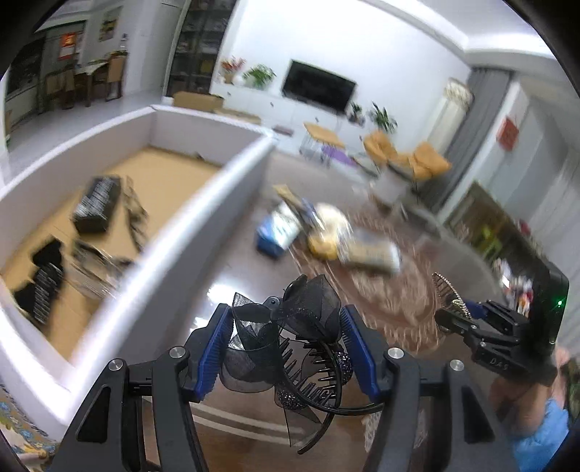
How much further away from here is the spot at pixel column 376, row 141 than the spot at pixel column 340, row 375 in metres? 1.92 m
Which is more close to camera, the spot at pixel column 468, row 217 or the spot at pixel column 369, row 210? the spot at pixel column 369, row 210
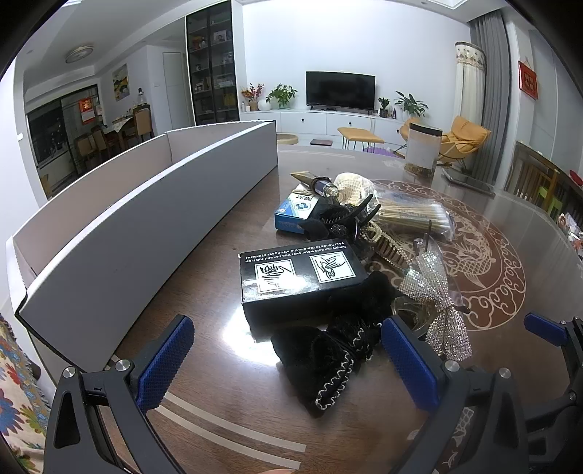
How much further away from here is the spot at pixel column 171, row 191 than the spot at pixel column 376, row 350 in metres? 0.04 m
Which is more close to camera, the spot at pixel column 104, row 286 or the spot at pixel column 351, row 424? the spot at pixel column 351, row 424
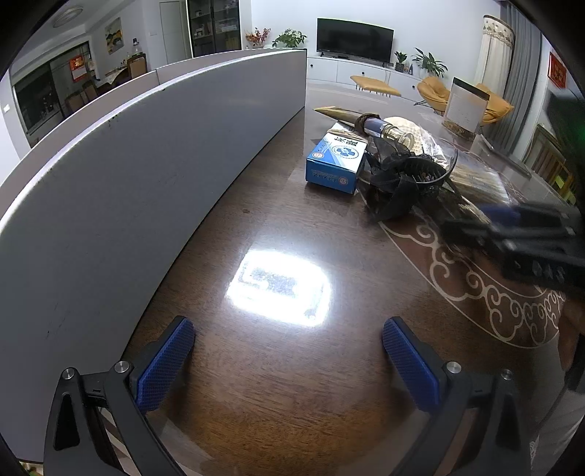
Which is more close to camera, the spot at pixel column 153, row 399 or the spot at pixel column 177, row 162? the spot at pixel column 153, row 399
